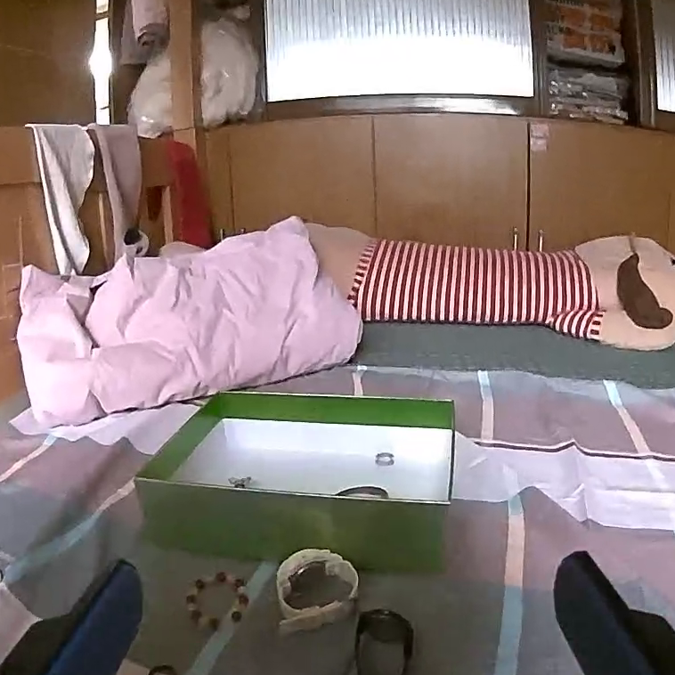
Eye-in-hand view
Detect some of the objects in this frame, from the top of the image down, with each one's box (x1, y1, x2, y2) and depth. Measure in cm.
white plastic bag: [129, 16, 259, 136]; 119.8 cm
white cloth: [28, 124, 94, 276]; 79.5 cm
green box: [136, 392, 454, 572]; 57.5 cm
white wristwatch: [276, 549, 359, 634]; 37.8 cm

